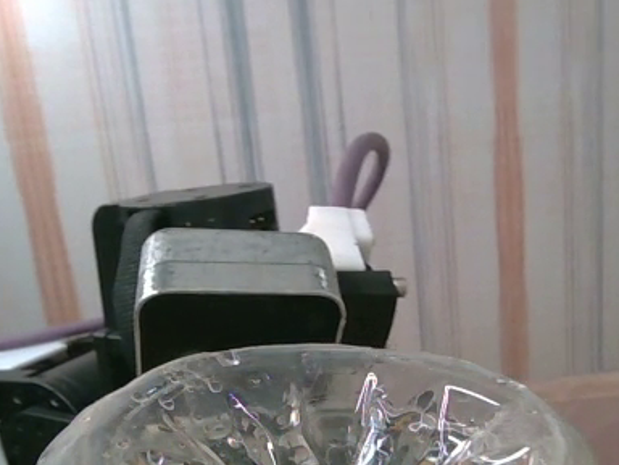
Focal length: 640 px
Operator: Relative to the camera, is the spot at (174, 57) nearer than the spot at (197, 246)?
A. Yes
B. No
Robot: B
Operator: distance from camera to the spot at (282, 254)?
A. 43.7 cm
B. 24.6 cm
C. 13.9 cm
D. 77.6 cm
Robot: C
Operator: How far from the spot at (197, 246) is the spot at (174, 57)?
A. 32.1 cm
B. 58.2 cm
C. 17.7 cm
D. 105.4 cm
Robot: B
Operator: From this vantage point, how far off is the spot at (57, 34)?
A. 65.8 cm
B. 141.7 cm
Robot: A
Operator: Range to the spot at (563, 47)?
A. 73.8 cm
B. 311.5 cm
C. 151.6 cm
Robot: A
